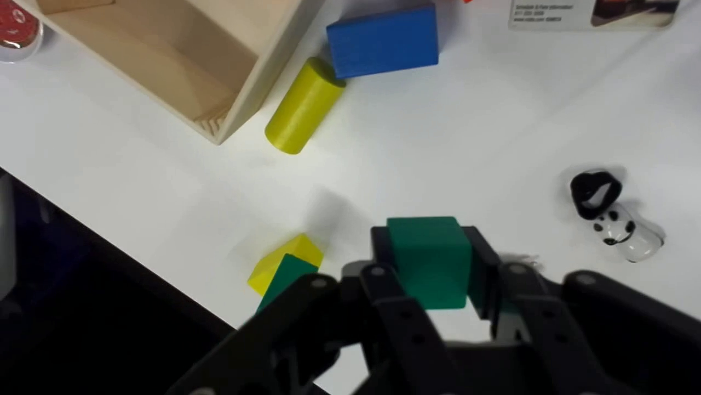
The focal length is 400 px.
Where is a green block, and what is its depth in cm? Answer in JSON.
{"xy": [431, 246], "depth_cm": 14.3}
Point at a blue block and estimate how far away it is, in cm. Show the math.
Position in the image: (380, 43)
Edge pixels: (331, 52), (436, 33)
Size in pixels = sqrt((436 - 331)^2 + (52 - 33)^2) = 107 px
Real size ≈ 5.9 cm
Depth = focal length * real size / size in pixels = 400 * 5.9 / 107 = 22.1 cm
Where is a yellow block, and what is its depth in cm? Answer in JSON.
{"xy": [298, 247], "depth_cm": 32.8}
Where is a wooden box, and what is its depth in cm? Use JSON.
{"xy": [203, 51], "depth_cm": 26.9}
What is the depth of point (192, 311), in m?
1.553
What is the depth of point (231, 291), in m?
0.398
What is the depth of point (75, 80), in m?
0.305
